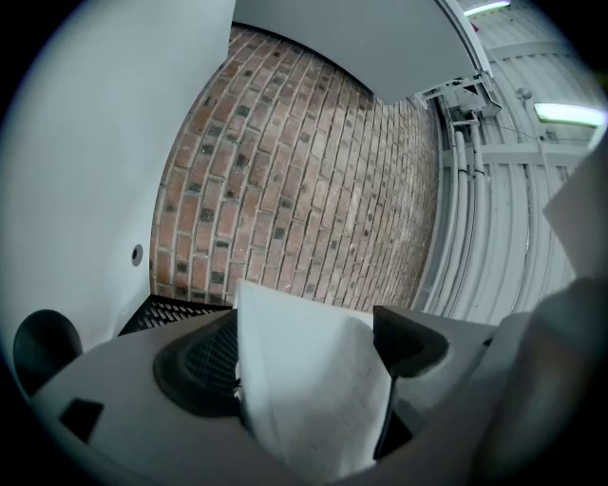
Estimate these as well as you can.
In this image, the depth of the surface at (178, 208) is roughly 33.1 centimetres.
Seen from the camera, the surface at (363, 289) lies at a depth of 72.1 centimetres.
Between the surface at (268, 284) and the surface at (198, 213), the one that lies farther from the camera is the surface at (268, 284).
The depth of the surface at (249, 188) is 41.3 centimetres.
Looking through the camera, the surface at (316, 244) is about 54.9 centimetres away.
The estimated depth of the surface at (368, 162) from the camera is 60.3 centimetres.
